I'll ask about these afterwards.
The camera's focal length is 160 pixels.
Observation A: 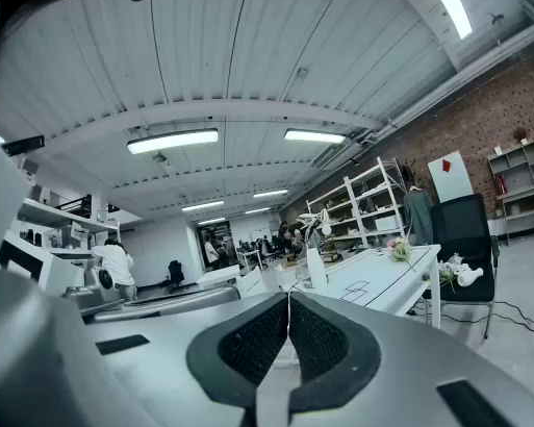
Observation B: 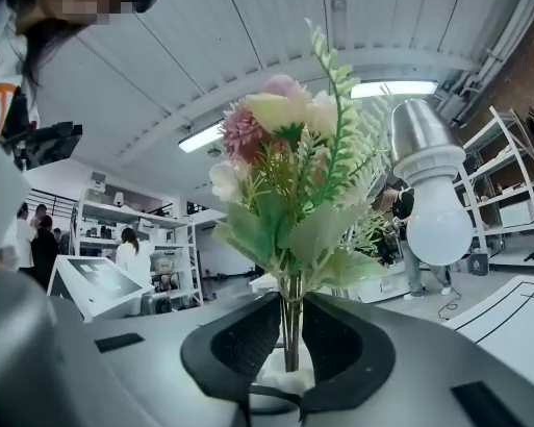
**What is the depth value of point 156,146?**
2.10 m

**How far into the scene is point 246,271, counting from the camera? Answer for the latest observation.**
5.63 m

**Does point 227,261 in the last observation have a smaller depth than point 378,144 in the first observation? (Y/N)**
N

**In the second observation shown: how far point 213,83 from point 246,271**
5.54 m

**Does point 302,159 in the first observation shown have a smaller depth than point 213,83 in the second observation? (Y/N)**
N

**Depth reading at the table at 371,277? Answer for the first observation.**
0.60 m

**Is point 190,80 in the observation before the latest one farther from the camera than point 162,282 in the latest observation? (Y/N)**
N

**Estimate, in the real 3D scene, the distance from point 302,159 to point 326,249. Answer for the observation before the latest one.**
2.68 m

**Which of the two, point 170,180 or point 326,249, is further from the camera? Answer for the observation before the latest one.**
Point 326,249

